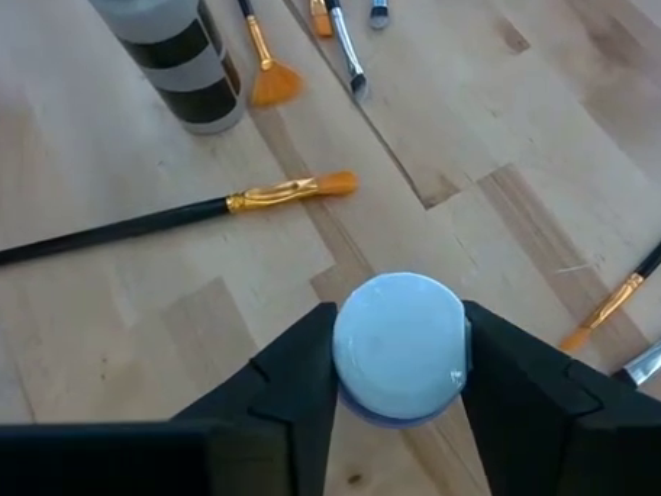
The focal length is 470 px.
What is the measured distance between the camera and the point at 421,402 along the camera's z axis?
3.28 inches

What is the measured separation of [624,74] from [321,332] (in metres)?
0.203

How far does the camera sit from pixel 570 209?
0.190 metres

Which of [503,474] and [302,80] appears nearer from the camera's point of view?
[503,474]

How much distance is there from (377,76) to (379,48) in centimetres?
1.5

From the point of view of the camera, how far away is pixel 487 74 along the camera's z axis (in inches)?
8.35

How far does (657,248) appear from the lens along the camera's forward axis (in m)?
0.180

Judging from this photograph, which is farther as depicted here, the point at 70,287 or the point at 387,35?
the point at 387,35

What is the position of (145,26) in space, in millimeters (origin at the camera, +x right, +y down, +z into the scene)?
(-59, -72, 155)

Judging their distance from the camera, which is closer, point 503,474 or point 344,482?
point 503,474

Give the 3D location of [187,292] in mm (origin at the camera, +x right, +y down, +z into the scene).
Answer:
(-58, 18, 197)

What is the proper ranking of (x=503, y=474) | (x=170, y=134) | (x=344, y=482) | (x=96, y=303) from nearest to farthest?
(x=503, y=474)
(x=344, y=482)
(x=96, y=303)
(x=170, y=134)

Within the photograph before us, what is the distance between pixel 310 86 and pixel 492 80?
0.084 metres

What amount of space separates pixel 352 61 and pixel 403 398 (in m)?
0.173

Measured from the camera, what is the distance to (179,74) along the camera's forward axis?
0.583 ft

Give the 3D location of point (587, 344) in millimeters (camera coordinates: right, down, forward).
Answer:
(99, 37, 174)

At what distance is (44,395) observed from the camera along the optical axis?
0.628 ft

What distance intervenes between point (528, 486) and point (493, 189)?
146 millimetres

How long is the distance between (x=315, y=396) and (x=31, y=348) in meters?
0.171

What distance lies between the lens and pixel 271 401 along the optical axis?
6.3cm

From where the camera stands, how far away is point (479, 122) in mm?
206

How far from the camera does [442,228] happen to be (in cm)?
19.3

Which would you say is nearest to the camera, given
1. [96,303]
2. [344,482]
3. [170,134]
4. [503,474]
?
[503,474]
